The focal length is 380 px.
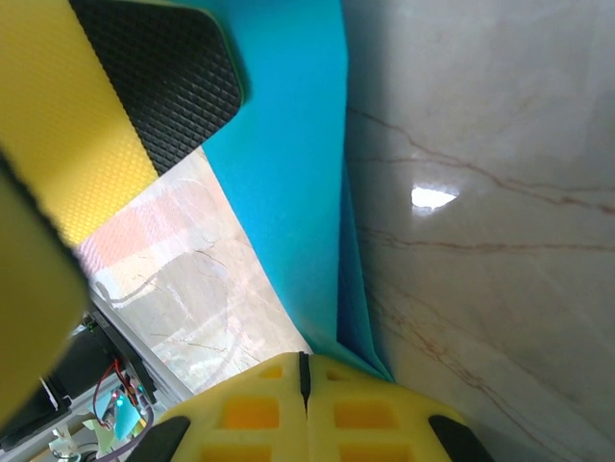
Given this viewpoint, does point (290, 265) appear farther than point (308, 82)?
Yes

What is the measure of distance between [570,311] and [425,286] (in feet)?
0.061

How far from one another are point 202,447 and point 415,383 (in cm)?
3.8

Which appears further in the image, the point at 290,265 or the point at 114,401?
the point at 114,401

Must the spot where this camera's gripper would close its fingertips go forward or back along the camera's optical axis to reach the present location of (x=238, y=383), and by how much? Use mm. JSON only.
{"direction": "back", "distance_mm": 19}

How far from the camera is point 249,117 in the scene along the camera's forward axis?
0.204ft

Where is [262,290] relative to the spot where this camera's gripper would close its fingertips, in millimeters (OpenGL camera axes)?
(-12, 20, -5)

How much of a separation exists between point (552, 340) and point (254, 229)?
2.09 inches

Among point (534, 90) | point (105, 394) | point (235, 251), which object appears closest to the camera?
point (534, 90)

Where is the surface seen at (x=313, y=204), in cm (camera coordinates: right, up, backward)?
(0.2, 0.5, -6.1)

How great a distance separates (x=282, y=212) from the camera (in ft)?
0.222

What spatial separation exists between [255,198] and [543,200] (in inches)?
1.86

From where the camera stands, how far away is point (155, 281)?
17.8 cm

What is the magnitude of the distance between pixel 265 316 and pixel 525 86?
0.084m

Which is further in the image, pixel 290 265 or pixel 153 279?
pixel 153 279

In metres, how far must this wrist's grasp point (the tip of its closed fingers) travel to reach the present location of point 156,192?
0.075

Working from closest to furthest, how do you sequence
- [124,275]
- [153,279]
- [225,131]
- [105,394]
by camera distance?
[225,131] < [153,279] < [124,275] < [105,394]

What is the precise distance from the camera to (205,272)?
4.86 inches

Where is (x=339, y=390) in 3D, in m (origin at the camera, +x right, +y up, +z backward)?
(0.007, -0.030, -0.071)

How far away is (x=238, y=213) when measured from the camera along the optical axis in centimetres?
7.8

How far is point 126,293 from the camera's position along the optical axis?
9.97 inches

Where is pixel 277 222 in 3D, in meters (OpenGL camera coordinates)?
(-0.005, 0.002, -0.070)

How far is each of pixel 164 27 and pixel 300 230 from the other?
1.48 inches

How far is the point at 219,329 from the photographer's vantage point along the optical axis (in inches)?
5.52

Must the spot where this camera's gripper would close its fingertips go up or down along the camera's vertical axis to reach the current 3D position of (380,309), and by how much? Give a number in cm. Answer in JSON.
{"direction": "up", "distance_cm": 2.1}

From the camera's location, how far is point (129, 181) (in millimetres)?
68

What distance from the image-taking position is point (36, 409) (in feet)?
1.224
